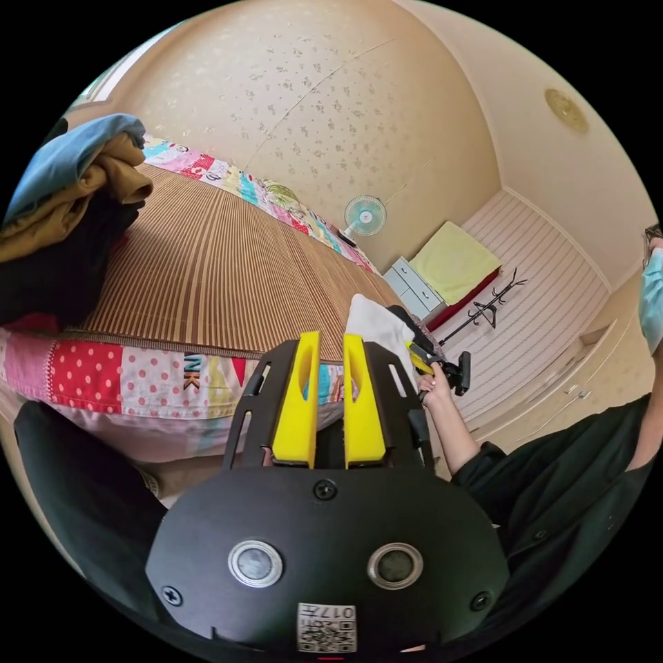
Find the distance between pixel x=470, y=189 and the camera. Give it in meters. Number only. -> 1.942
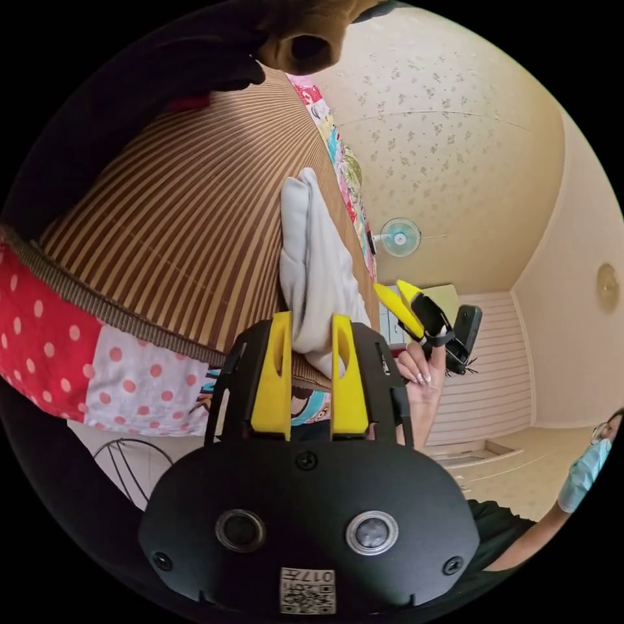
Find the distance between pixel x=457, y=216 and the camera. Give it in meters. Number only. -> 1.477
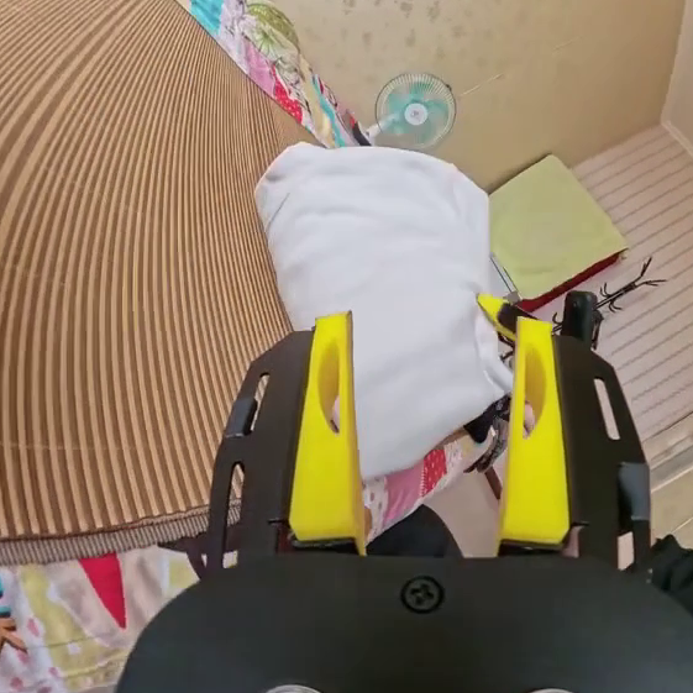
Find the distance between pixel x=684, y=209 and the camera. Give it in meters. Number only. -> 1.876
